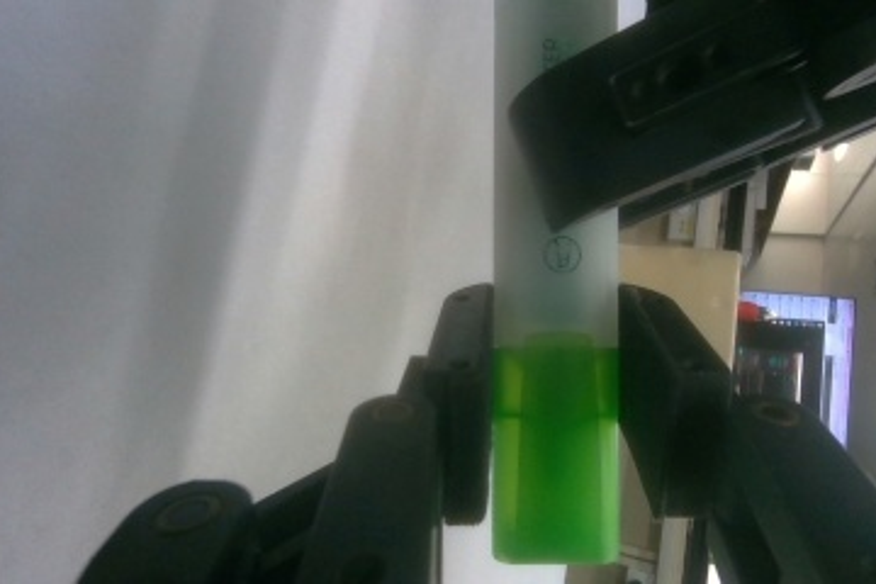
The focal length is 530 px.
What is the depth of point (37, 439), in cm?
8.6
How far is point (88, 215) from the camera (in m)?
0.090
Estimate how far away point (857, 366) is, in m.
3.189
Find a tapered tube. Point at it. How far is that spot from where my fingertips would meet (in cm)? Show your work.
Where the fingertips would meet: pixel (549, 322), depth ≈ 11.2 cm
Tapered tube: pixel (556, 278), depth ≈ 8.2 cm
Ahead = object depth - fingertip depth = 8.2 - 11.2 = -3.0 cm
Right of the fingertips ≈ -0.1 cm
Down from the fingertips ≈ -0.9 cm
Distance = √(ahead² + right² + down²) = √((-3.0)² + (-0.1)² + (-0.9)²) = 3.1 cm
